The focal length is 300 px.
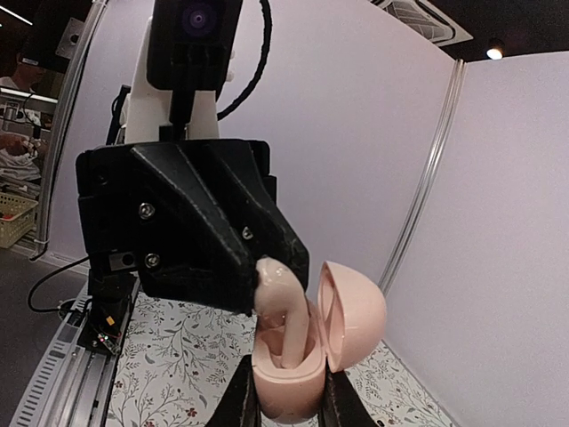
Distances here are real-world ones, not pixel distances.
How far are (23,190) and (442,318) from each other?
4.761ft

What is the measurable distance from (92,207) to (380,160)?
821mm

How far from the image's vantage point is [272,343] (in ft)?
0.266

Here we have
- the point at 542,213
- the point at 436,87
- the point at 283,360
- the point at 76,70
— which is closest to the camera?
the point at 283,360

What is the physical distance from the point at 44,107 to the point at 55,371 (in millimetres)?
669

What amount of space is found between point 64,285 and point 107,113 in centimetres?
41.6

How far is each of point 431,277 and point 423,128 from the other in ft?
1.481

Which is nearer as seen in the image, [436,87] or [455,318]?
[455,318]

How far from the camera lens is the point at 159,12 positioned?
9.7 centimetres

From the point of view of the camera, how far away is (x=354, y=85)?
75.8 centimetres

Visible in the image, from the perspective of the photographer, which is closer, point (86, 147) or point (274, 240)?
point (274, 240)

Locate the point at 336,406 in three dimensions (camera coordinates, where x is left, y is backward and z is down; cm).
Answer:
(-1.3, -6.4, 4.8)

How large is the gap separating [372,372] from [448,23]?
2591 millimetres

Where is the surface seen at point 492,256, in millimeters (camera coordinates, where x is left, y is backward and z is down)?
(-500, -608, 109)

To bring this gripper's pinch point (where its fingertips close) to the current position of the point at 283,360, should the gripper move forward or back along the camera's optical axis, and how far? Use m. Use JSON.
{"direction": "back", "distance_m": 0.017}

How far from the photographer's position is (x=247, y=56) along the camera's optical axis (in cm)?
66.4

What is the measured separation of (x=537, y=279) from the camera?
47.9 cm

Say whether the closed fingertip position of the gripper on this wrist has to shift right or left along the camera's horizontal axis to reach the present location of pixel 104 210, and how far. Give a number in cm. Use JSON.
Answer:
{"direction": "left", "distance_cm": 8.1}

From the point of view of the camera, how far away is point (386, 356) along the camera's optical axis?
2.492 feet

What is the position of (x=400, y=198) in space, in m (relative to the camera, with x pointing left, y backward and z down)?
(-0.355, -0.891, -0.039)

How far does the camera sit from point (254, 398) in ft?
0.254

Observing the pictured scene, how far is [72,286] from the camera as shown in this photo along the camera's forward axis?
56.9 centimetres

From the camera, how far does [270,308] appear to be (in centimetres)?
7.7

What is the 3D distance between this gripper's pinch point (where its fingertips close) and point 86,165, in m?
0.115

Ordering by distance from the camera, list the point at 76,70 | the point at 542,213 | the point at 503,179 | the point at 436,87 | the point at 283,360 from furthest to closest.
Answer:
the point at 436,87
the point at 503,179
the point at 76,70
the point at 542,213
the point at 283,360

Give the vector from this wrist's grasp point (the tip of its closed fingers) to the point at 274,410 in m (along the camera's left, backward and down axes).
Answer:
(0.004, 0.025, 0.000)

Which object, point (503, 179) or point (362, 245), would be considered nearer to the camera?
point (503, 179)
